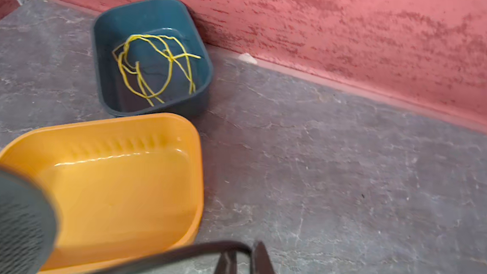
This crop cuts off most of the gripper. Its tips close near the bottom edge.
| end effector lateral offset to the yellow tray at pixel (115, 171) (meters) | 0.17 left |
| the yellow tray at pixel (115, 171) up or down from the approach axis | down |
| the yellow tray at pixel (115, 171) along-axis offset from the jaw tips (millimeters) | 249 |
